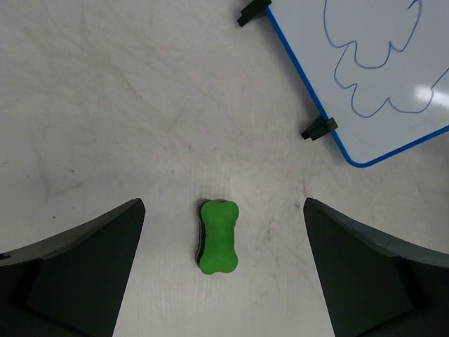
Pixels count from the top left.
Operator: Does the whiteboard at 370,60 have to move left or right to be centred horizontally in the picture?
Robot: left
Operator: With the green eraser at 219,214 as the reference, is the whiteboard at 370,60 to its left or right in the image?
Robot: right
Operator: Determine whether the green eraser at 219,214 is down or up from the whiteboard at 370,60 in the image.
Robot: down
